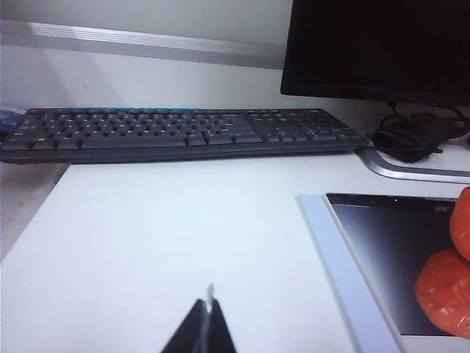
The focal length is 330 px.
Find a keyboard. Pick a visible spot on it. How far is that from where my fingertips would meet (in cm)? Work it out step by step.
Where the fingertips would meet: pixel (208, 311), depth ≈ 9.5 cm
Keyboard: pixel (51, 135), depth ≈ 38.5 cm
Forward = object depth − fingertip depth = 38.5 − 9.5 = 29.0 cm
Right of the fingertips ≈ -20.8 cm
Down from the fingertips ≈ -8.6 cm
Distance = √(forward² + right² + down²) = √(29.0² + (-20.8)² + (-8.6)²) = 36.7 cm
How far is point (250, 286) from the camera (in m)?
0.241
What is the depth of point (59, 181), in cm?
33.5
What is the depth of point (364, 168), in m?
0.430
